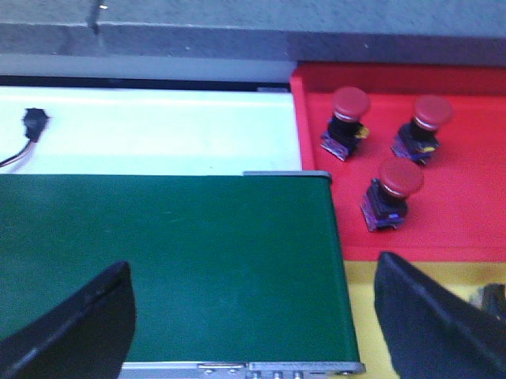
(1) Should a centred tool travel away from or towards the right side of the frame to grab the red tray at (455,219)?
Solution: towards
(2) Counting everything to the gripper's right as seen by the camera, is the domed red button at (401,177) one of the things counted?
Solution: yes
(3) If the robot grabbed at the view's centre and missed the red tray at (455,219), which way should the next attempt move, left or right?
Solution: right
